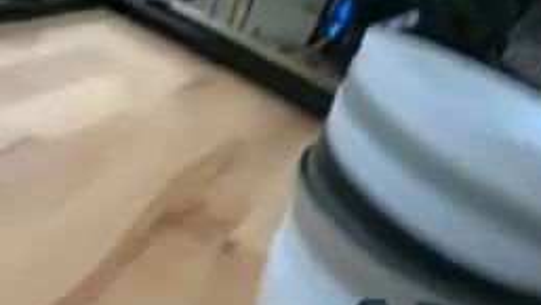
please estimate depth for the spot at 137,268
Report lengths in cm.
about 31.4 cm

How far is the spot at 217,251 from where the picture was taken, in cm?
about 34.7 cm

the camera and the spot at 219,141 more than 30 cm apart?
yes

Which is more close to camera, the spot at 22,228 or the spot at 83,43?
the spot at 22,228

Let me know the depth of the spot at 278,123. Report lengths in cm.
about 50.2 cm

Please determine how far apart the spot at 219,141 and the spot at 137,268 are. Report lengths in cm.
about 14.8 cm

